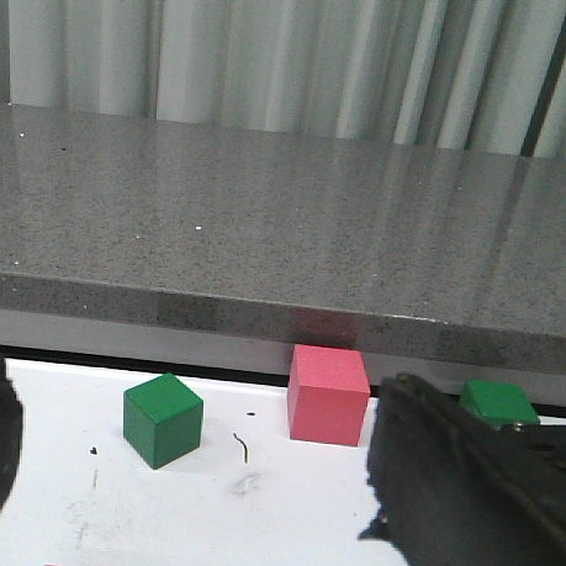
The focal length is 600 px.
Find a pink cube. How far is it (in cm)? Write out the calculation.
Pixel: (329, 391)
Edge pixels: (323, 443), (333, 347)
Span in the image = √((333 − 323)² + (443 − 347)²) = 97 px
Real span ≈ 8.4 cm
Distance from the camera = focal length × real span / span in the image = 600 × 8.4 / 97 = 52.0 cm
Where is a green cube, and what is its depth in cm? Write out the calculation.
Pixel: (163, 419)
Edge pixels: (145, 383), (182, 456)
Span in the image = √((182 − 145)² + (456 − 383)²) = 82 px
Real span ≈ 6.6 cm
Distance from the camera = focal length × real span / span in the image = 600 × 6.6 / 82 = 48.3 cm
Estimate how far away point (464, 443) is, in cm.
8.2
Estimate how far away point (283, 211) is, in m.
0.753
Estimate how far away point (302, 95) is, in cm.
110.8
